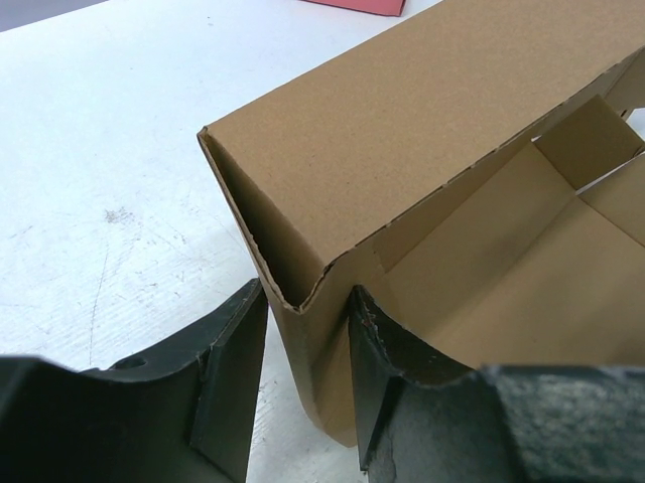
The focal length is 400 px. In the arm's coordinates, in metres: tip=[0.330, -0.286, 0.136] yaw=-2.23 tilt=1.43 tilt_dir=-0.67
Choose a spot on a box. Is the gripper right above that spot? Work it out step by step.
Box: pixel (421, 170)
Where the gripper would land: (307, 291)
Offset right in the image ≈ 0.030 m
Offset up in the image ≈ 0.014 m
Image right, in the arm's axes = (cos(yaw), sin(yaw)) = (cos(-2.23), sin(-2.23)) = (-0.612, -0.790)
Image up, in the arm's axes = (-sin(yaw), cos(yaw)) = (0.790, -0.612)
Move = offset right × image right + offset up × image up = 0.030 × (-0.612, -0.790) + 0.014 × (0.790, -0.612) = (-0.007, -0.032) m
New position = tip + move = (0.330, -0.286) + (-0.007, -0.032) = (0.323, -0.318) m
Length of the move = √((-0.007)² + (-0.032)²) = 0.033 m
Lined up (within 0.02 m)? 0.033 ≥ 0.02, so no
